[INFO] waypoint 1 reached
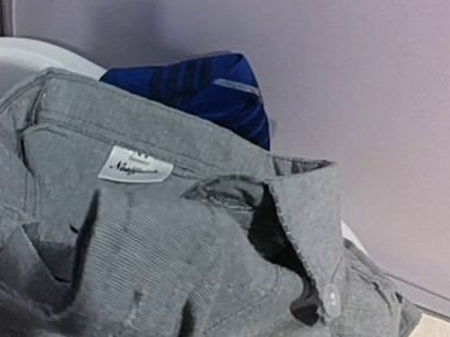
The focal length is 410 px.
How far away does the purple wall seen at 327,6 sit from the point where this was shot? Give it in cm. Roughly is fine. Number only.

19

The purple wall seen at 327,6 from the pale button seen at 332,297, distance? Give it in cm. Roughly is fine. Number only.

14

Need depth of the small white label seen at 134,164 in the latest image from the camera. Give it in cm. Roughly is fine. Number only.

19

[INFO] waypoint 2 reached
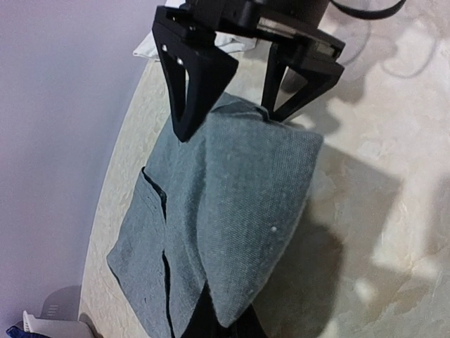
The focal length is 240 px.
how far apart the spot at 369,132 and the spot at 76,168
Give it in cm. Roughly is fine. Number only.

49

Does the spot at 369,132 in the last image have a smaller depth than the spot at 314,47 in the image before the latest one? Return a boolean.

True

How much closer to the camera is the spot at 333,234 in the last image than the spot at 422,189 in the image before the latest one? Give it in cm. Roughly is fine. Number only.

14

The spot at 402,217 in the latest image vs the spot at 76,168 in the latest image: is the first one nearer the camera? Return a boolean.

True

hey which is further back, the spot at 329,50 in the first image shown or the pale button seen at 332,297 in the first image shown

spot at 329,50 in the first image shown

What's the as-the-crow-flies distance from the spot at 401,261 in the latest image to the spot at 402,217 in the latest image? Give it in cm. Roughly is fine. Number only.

3

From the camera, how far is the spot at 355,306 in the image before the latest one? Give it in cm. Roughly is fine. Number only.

17

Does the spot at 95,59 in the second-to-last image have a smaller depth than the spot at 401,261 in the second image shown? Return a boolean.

False

